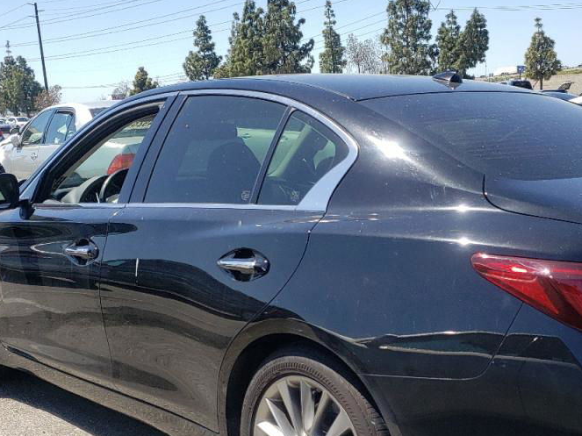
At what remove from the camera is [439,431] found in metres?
2.45

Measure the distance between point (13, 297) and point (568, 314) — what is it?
3.12 m

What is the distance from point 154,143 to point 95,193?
0.75m

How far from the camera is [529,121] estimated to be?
3311 millimetres

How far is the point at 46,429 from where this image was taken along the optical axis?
4648 mm

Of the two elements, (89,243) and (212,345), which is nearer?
(212,345)

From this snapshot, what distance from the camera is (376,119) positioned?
3.09 m

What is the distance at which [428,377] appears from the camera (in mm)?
2447

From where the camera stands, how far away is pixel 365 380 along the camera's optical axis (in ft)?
8.57

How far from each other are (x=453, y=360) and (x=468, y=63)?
75285mm

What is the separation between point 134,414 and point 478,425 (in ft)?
6.11

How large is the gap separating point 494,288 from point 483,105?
1246 mm

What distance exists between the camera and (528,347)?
89.6 inches

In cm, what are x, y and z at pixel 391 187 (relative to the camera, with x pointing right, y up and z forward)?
(31, 9, 283)

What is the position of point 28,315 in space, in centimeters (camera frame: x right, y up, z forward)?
(-123, -47, 449)

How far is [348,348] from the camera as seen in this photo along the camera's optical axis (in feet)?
8.68

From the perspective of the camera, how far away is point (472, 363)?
2.37 metres

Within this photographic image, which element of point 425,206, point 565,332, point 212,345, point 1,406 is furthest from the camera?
point 1,406

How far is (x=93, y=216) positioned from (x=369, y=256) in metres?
1.69

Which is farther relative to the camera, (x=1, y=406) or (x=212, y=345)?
(x=1, y=406)

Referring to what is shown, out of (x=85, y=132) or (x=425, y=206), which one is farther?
(x=85, y=132)

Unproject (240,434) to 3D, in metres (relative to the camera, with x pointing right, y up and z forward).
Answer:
(-0.17, -0.75, 3.19)

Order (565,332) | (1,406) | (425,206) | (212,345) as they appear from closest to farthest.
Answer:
1. (565,332)
2. (425,206)
3. (212,345)
4. (1,406)
